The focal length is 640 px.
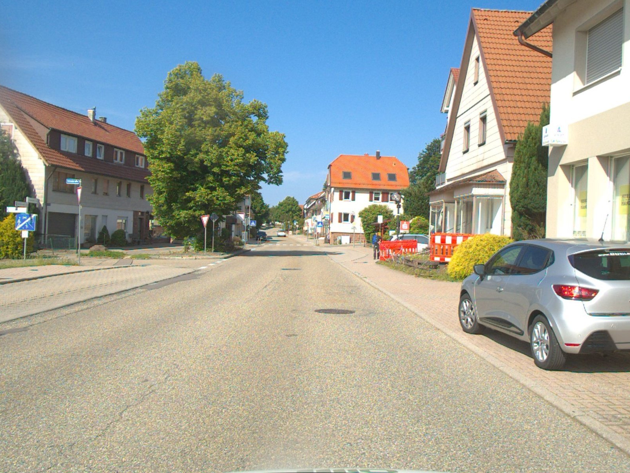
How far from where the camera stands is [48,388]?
6.23m

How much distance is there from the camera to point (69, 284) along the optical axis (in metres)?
17.3

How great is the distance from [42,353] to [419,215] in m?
53.3

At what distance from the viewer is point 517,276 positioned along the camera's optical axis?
809 cm

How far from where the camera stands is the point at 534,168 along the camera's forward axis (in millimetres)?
19799

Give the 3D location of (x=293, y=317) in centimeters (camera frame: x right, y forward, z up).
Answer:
(-39, 1167, -142)

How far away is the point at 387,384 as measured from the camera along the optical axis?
6575mm

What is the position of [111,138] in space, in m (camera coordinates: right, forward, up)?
(-18.26, 57.01, 8.37)

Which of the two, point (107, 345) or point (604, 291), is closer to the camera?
point (604, 291)

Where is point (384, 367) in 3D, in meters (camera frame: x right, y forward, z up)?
(0.81, 7.47, -1.47)

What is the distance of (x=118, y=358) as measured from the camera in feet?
25.7

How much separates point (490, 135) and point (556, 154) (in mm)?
9602

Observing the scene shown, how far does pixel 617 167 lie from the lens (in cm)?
1394

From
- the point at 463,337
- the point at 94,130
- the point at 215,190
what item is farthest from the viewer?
the point at 94,130

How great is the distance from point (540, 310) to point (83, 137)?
46.7 metres

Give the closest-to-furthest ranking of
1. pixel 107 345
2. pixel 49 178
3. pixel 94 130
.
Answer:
pixel 107 345, pixel 49 178, pixel 94 130

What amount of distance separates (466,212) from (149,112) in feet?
78.9

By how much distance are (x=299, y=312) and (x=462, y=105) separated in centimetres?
2069

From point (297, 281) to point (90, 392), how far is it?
49.5 feet

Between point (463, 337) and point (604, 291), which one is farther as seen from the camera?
point (463, 337)

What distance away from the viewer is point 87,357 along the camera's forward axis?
7878 millimetres

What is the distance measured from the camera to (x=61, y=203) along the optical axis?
45279 millimetres
